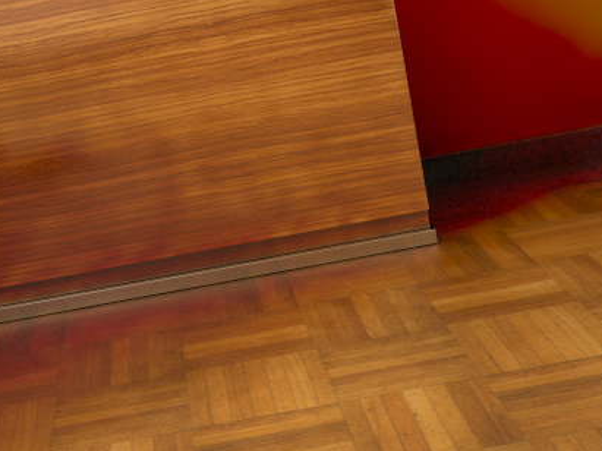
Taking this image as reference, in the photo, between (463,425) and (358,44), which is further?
(358,44)

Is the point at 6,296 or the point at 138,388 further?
the point at 6,296

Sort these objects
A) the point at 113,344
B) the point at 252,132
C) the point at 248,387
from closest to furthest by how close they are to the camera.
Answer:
the point at 248,387 < the point at 113,344 < the point at 252,132

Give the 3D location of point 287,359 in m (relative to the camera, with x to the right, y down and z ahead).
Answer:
(-0.03, 0.25, 2.63)

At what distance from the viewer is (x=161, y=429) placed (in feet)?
7.88

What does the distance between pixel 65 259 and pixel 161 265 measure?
230 mm

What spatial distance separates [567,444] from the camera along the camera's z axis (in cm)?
215

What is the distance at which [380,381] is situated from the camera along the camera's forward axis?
2469mm

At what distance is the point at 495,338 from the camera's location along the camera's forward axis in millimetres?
2578

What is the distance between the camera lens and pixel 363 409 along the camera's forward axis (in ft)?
7.77

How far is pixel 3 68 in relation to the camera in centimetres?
292

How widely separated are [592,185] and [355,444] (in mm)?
1421

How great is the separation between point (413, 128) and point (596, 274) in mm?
527

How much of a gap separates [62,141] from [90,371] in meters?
0.56

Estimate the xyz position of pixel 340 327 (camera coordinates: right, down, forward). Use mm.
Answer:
(76, 201, 2748)

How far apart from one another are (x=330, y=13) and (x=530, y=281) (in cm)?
73

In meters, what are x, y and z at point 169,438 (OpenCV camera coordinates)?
(-0.23, 0.37, 2.36)

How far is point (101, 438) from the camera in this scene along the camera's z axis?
240 cm

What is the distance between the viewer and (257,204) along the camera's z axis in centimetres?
307

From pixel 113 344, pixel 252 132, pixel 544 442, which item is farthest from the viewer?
pixel 252 132

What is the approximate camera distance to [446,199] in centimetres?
350

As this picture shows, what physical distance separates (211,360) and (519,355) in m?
0.60
